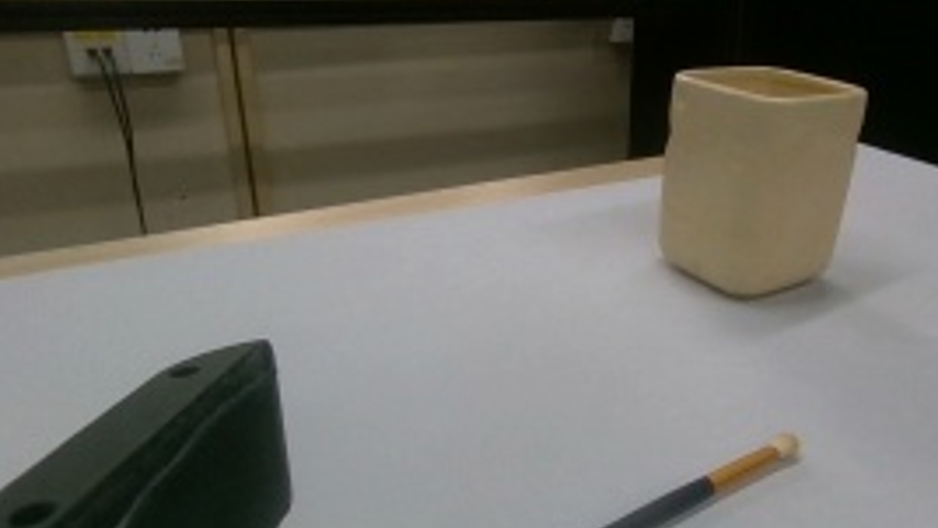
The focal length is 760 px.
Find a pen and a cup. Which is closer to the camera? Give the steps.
Pen: pixel (740, 470), depth ~ 27.6 cm
Cup: pixel (764, 120), depth ~ 37.1 cm
Compare the depths: 27.6 < 37.1
Closer: pen
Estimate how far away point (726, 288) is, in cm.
41.6
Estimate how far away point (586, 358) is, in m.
0.36
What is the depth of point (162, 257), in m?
0.43
